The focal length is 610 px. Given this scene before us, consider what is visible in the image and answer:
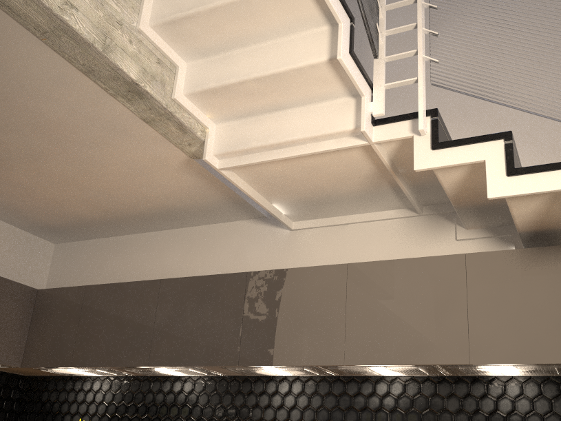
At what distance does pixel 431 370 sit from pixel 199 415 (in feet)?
4.85

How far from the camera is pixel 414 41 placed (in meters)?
3.95

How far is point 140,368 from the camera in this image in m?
3.56

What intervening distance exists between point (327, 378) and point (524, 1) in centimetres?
210

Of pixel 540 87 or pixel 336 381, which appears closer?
pixel 540 87

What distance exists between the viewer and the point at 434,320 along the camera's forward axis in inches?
112

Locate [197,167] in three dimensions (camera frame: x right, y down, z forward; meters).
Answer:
(-0.45, -0.24, 3.36)

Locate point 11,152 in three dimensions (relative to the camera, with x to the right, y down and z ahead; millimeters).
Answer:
(-1466, -314, 3361)

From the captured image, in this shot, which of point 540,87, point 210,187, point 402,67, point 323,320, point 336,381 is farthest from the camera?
point 402,67

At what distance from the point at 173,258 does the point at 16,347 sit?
1.14 m

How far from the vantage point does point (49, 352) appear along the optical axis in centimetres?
388

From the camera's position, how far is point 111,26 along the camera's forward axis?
253 centimetres

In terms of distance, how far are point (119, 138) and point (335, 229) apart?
1.37 metres

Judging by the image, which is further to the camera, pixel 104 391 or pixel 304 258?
pixel 104 391

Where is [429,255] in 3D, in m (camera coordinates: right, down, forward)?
(0.83, 0.25, 3.35)

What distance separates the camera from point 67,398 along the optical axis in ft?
13.5

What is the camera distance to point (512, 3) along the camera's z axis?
262cm

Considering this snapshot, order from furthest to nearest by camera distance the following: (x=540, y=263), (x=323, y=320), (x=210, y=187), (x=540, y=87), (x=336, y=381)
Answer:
1. (x=210, y=187)
2. (x=336, y=381)
3. (x=323, y=320)
4. (x=540, y=263)
5. (x=540, y=87)

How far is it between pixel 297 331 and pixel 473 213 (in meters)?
1.09

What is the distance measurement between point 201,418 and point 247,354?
665mm

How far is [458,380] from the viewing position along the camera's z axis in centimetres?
302

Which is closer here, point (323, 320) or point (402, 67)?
point (323, 320)

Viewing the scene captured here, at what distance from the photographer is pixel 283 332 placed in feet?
10.4
